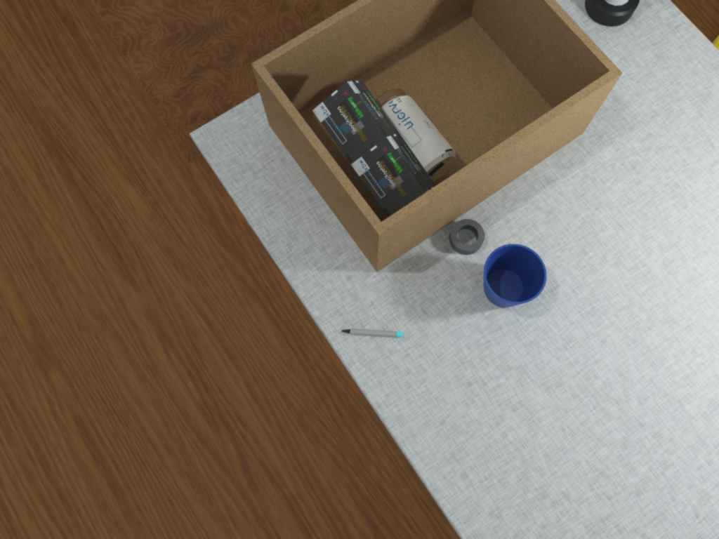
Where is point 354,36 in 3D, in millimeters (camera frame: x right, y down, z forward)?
(-8, -343, 965)

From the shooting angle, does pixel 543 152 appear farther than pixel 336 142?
Yes

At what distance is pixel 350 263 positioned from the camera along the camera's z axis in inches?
38.91

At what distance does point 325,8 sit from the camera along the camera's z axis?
5.233 feet

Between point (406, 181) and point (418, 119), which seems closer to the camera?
point (406, 181)

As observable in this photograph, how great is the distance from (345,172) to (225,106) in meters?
0.782

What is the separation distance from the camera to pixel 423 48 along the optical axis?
3.572ft

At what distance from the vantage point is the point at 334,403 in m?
1.622

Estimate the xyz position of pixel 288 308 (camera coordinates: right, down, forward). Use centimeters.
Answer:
(-18.3, 10.0, 169.2)

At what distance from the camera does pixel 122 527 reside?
1.547m

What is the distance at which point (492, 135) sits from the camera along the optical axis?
1.042m

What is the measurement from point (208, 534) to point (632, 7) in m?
1.398

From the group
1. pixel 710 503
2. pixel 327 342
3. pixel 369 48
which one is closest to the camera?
pixel 710 503

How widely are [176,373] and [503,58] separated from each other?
1084mm

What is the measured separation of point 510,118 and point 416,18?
0.215 meters

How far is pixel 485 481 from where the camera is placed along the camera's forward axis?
0.899 metres

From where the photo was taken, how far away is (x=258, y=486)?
1.570m

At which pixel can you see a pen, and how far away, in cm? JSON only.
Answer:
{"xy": [373, 333], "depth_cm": 95.0}
